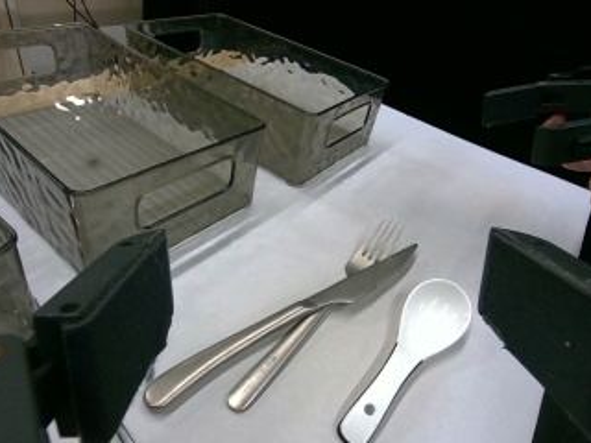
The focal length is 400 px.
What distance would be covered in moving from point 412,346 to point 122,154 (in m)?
0.30

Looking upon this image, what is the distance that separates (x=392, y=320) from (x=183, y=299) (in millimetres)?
144

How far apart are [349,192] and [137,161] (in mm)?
203

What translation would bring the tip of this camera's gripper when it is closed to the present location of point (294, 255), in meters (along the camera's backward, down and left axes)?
(-0.201, 0.019, 0.010)

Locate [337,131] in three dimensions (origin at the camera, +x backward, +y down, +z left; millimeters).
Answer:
(-404, -90, -42)

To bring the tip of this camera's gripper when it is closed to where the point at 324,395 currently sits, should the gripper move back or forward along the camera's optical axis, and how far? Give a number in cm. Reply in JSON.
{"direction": "forward", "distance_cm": 11.6}

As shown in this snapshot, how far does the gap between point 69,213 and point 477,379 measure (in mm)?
267

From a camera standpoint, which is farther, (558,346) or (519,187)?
(519,187)

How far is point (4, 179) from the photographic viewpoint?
0.910ft

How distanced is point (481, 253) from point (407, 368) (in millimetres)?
162

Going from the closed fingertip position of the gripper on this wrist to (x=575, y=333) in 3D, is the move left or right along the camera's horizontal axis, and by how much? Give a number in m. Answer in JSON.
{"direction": "right", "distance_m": 0.039}

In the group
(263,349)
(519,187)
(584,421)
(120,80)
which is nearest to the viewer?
(584,421)

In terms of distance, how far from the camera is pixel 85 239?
0.23 metres

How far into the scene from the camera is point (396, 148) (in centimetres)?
48.9

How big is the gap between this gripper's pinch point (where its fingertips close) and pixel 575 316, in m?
0.06

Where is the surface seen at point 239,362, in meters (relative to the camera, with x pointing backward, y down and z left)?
(-0.236, 0.083, 0.033)

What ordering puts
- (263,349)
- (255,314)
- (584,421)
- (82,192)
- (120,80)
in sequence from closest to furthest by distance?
(584,421) < (82,192) < (263,349) < (255,314) < (120,80)

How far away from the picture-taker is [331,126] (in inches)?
14.53

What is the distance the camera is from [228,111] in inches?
12.95

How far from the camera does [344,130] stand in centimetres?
41.1

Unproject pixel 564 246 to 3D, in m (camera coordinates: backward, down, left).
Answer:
(-0.390, 0.024, -0.263)

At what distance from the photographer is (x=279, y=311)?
0.874 feet

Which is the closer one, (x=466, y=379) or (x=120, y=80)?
(x=466, y=379)

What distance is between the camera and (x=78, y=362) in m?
0.06

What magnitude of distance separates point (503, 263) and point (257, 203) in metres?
0.28

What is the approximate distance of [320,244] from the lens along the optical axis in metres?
0.33

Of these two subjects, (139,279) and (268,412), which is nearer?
(139,279)
